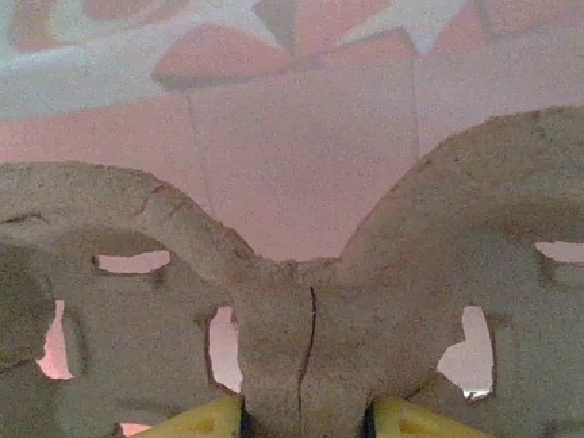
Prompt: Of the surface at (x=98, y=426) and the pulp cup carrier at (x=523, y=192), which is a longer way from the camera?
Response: the surface at (x=98, y=426)

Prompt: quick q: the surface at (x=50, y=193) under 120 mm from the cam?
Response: yes

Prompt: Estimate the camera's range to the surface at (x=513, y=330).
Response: ~110 mm

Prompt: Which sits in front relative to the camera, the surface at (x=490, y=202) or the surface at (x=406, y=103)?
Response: the surface at (x=490, y=202)

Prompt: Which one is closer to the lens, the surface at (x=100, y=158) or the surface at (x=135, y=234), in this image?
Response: the surface at (x=135, y=234)

